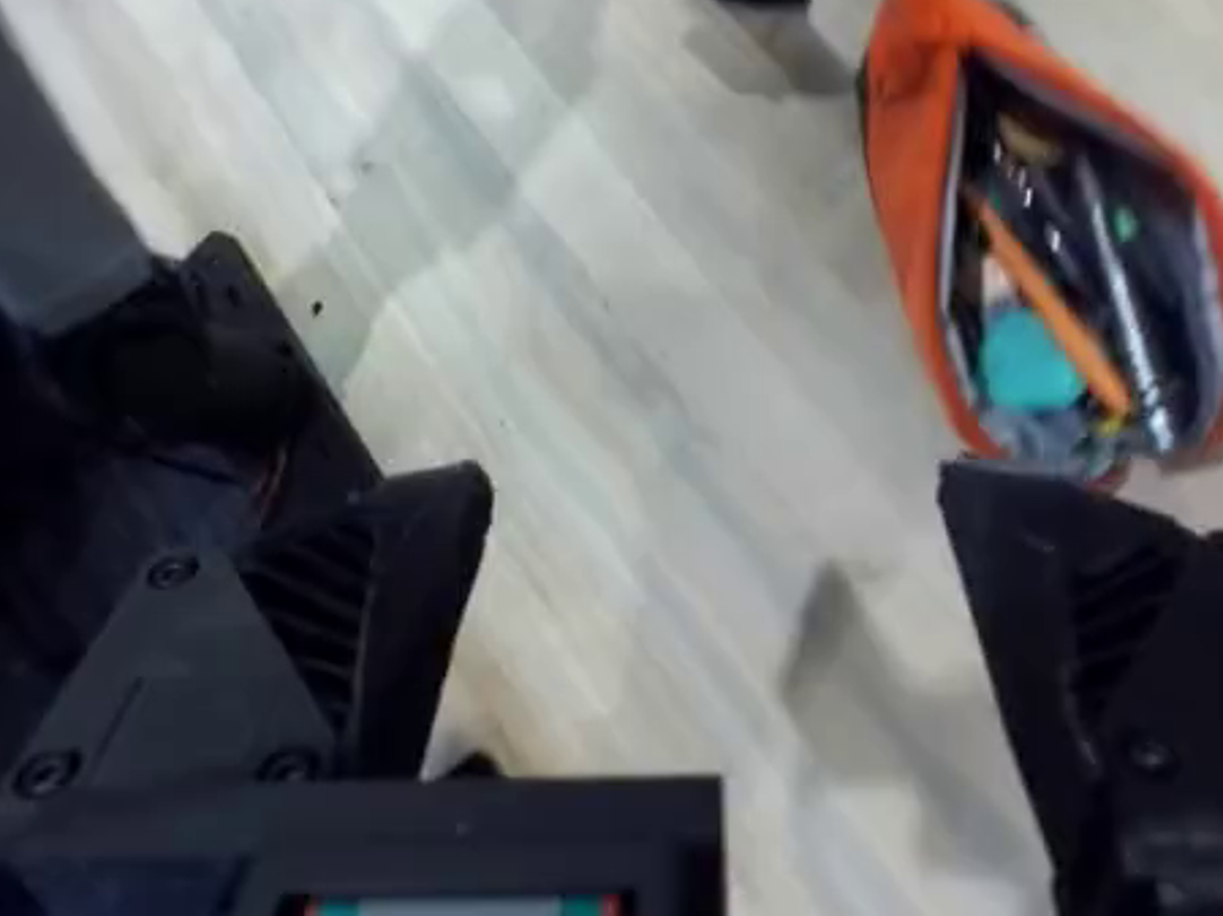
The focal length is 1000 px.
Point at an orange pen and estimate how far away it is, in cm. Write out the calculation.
Position in the image: (1042, 305)
Edges: (967, 190), (1130, 415)
Apparent span = sqrt((1130 - 967)^2 + (415 - 190)^2) = 278 px
Real span: about 10.8 cm
Distance from the camera = focal length * real span / apparent span = 1000 * 10.8 / 278 = 38.8 cm
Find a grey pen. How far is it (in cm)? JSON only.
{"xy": [1131, 338], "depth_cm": 35.9}
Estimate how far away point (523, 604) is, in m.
0.48
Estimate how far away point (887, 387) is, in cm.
43.7
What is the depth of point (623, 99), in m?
0.51
